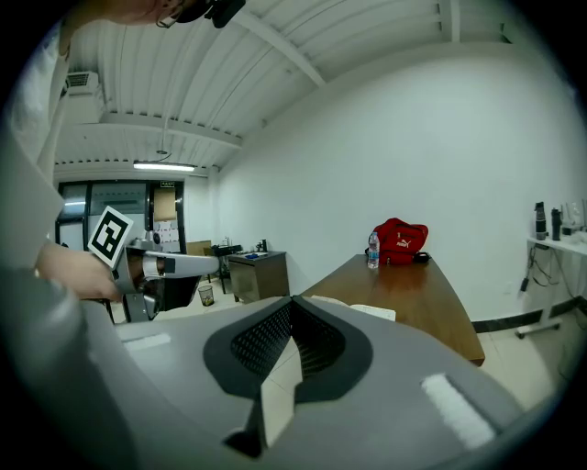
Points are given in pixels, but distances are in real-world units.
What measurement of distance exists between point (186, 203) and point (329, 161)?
3.411m

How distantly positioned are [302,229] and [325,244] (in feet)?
1.043

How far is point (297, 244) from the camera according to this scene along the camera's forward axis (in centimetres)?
159.5

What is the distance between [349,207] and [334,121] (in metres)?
0.892

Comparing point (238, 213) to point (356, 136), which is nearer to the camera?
point (356, 136)

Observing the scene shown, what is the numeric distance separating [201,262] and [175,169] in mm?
3113

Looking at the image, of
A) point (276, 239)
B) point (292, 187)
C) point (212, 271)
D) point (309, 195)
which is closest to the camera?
point (212, 271)

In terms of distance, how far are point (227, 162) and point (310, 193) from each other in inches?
94.97

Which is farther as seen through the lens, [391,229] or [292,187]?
[292,187]

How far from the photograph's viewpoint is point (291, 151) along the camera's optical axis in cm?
154.0

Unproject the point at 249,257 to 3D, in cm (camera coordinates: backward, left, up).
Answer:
(-149.7, 49.6, -28.9)

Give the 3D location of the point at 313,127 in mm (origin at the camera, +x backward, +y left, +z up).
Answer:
(-1311, -208, 1151)

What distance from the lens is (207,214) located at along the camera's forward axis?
3223 mm

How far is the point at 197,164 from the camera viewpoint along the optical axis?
2848 mm

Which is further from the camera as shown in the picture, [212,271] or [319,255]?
[319,255]

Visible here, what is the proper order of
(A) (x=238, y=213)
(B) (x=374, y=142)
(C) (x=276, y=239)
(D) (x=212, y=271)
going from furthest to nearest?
1. (A) (x=238, y=213)
2. (C) (x=276, y=239)
3. (B) (x=374, y=142)
4. (D) (x=212, y=271)

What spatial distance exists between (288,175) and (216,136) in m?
1.622

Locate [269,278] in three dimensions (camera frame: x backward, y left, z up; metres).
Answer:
(-1.533, 0.288, -0.539)

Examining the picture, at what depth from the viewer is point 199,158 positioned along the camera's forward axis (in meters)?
2.615

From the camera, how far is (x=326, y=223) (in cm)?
132.6

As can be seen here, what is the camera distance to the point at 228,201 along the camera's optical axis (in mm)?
2694

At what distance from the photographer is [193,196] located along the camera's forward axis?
2.983 metres

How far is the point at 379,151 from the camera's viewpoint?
940 millimetres
